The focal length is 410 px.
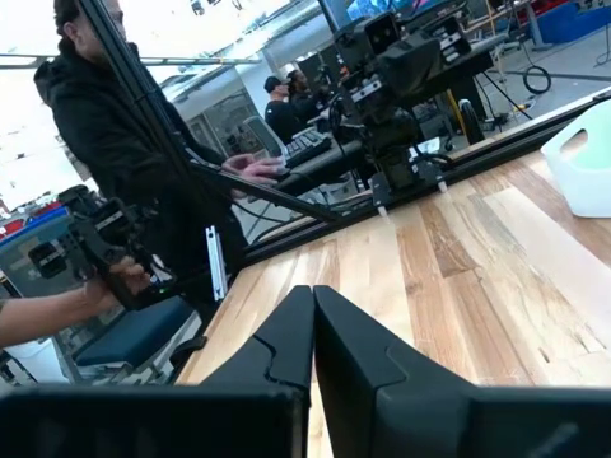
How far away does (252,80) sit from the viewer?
4832 mm

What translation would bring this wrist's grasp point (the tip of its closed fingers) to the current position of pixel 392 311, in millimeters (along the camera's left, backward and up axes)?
(-93, -353, -71)

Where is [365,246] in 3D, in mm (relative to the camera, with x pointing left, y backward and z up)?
(-93, -655, -27)

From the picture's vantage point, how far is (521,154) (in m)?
0.703

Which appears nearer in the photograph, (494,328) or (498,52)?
(494,328)

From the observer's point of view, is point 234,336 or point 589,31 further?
point 589,31

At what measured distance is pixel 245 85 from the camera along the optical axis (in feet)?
15.841

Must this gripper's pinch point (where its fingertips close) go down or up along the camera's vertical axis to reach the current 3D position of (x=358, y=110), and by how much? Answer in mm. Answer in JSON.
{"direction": "up", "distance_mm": 184}

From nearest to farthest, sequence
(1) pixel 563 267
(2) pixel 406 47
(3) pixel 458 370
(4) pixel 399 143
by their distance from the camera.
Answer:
(3) pixel 458 370 → (1) pixel 563 267 → (2) pixel 406 47 → (4) pixel 399 143

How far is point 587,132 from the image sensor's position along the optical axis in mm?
465

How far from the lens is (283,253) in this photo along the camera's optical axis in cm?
80.2

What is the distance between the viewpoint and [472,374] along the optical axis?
13.13 inches

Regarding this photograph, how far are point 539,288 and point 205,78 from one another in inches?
191.97

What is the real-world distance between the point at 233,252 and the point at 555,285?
574 millimetres

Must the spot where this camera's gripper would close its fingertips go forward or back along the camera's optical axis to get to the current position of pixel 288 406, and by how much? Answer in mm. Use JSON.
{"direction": "back", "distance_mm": 75}

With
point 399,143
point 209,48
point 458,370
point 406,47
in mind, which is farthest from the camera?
point 209,48

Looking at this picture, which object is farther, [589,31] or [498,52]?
[589,31]

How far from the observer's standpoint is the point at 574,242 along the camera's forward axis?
1.414 ft

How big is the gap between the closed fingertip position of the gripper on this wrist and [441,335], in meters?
0.317

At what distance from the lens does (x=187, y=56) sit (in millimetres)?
4596

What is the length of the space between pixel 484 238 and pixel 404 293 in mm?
124

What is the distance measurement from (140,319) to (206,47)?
3.832 m

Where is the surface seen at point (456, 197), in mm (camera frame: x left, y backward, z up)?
(-234, -666, 49)

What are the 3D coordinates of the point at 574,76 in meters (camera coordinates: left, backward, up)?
(-2.405, -3.884, 1.365)

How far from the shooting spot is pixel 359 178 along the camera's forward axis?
112.8 cm

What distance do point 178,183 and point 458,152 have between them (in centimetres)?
53.6

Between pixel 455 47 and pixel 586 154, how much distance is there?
22.5cm
